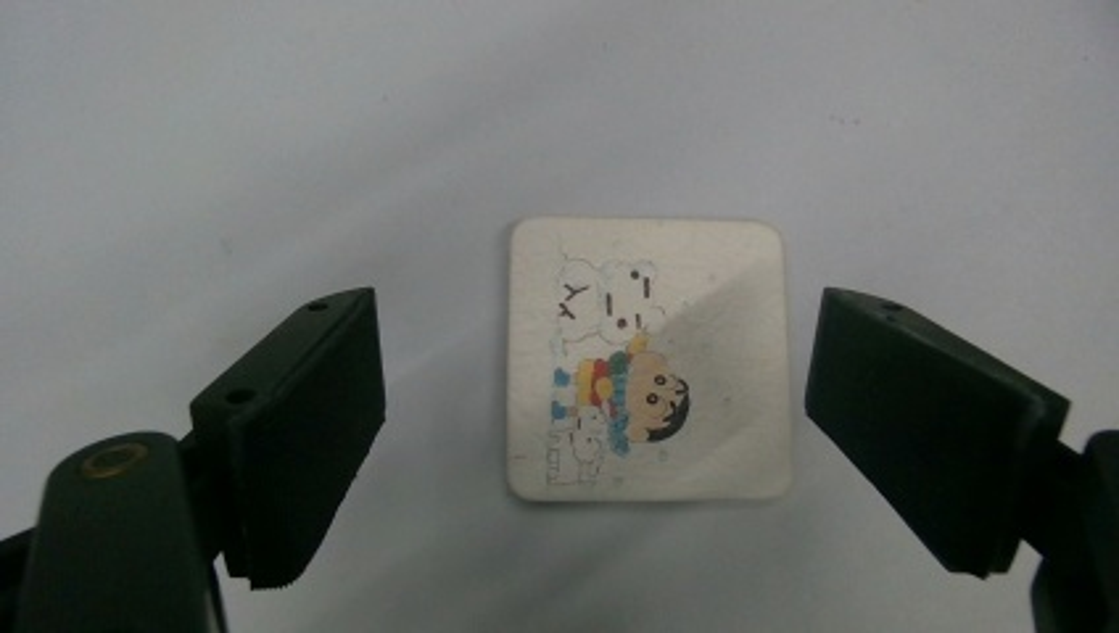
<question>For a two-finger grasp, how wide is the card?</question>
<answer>About 2.3 inches</answer>
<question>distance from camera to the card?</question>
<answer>About 4.6 inches</answer>
